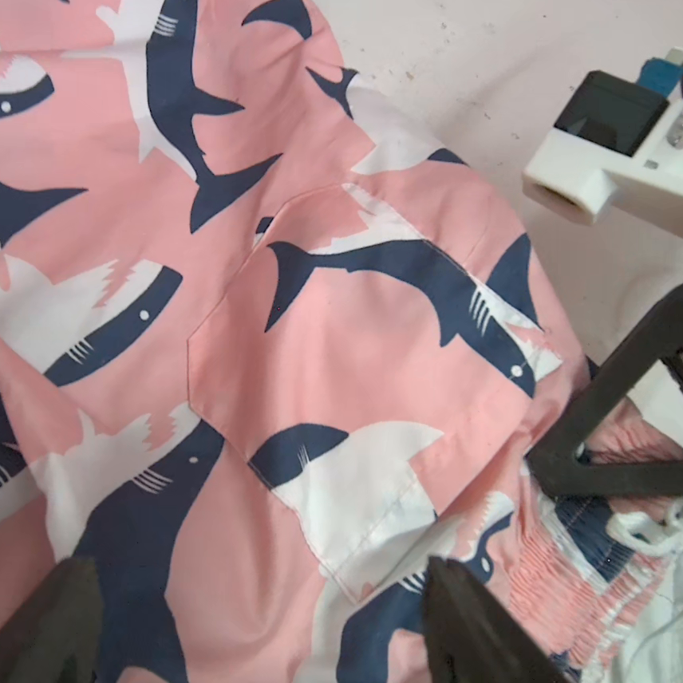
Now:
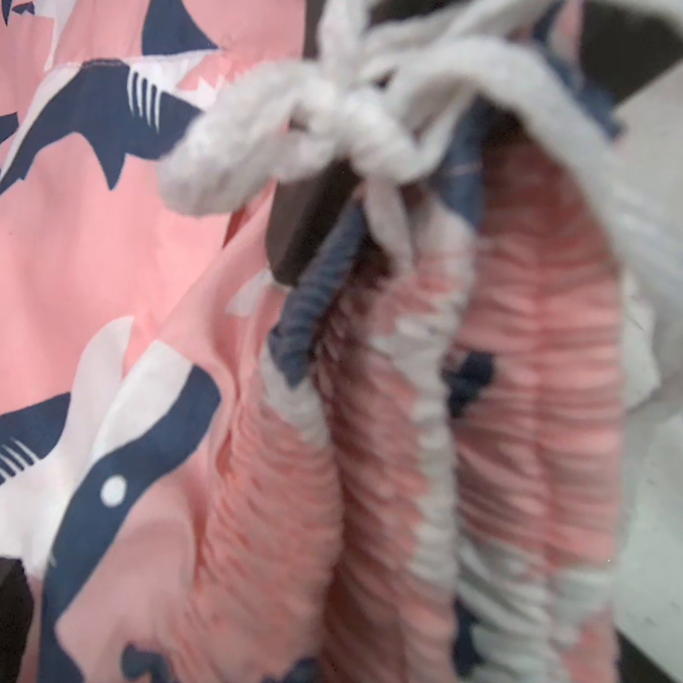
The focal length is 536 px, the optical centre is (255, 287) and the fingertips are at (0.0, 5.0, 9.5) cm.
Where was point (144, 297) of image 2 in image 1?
[454, 428]
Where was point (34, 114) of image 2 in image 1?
[358, 223]
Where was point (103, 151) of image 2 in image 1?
[443, 322]
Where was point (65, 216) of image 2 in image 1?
[392, 333]
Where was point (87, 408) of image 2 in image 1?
[364, 453]
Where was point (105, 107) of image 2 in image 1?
[451, 294]
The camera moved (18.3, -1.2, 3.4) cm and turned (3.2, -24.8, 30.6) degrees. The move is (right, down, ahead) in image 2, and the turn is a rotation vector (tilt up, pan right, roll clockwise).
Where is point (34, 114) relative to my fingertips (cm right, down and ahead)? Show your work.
Match in image 1: (358, 223)
Lens distortion: small
Without the rotation = (358, 223) rotated by (-3.2, 24.8, -30.6) degrees = (572, 124)
Parallax in x = 572 - 34 = 538 px
Pixels from centre = 572 - 255 = 317 px
Depth = (focal length × move right - pixels from centre × move ahead) / parallax = (536 × 18.3 - 317 × 3.4) / 538 = (9808.8 - 1077.8) / 538 = 8731 / 538 = 16.2 cm
Right of the camera ≈ -6.7 cm
Down from the camera ≈ -4.9 cm
From the fingertips = (right, down, depth) - fingertips = (-6.7, -4.9, 16.2) - (0.0, 5.0, 9.5) = (-6.7, -9.9, 6.7) cm
Would the fingertips close on that exact spot? no
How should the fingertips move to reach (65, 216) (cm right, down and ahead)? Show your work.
Match in image 1: (392, 333)
Lens distortion: small
Without the rotation = (392, 333) rotated by (-3.2, 24.8, -30.6) degrees = (694, 210)
Parallax in x = 694 - 65 = 629 px
Pixels from centre = 694 - 255 = 439 px
Depth = (focal length × move right - pixels from centre × move ahead) / parallax = (536 × 18.3 - 439 × 3.4) / 629 = (9808.8 - 1492.6) / 629 = 8316.2 / 629 = 13.2 cm
Right of the camera = (x - centre x) × depth / focal length = (65 - 255) × 13.2 / 536 = -4.7 cm
Down from the camera = (y - centre y) × depth / focal length = (216 - 287) × 13.2 / 536 = -1.7 cm
From the fingertips = (right, down, depth) - fingertips = (-4.7, -1.7, 13.2) - (0.0, 5.0, 9.5) = (-4.7, -6.7, 3.7) cm
Would the fingertips close on that exact spot? no
